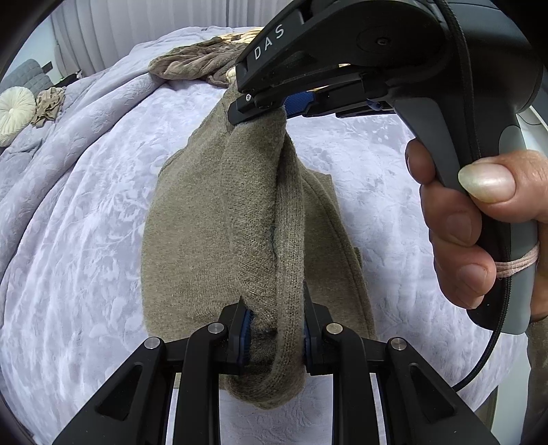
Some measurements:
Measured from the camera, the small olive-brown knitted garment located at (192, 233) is 15.3 centimeters away.
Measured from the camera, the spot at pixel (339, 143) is 33.8 centimeters away.
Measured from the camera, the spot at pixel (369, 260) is 24.5 centimeters away.
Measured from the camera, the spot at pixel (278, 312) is 8.8 centimeters away.
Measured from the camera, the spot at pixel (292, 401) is 15.9 centimeters away.
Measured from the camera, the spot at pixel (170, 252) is 15.3 centimeters away.
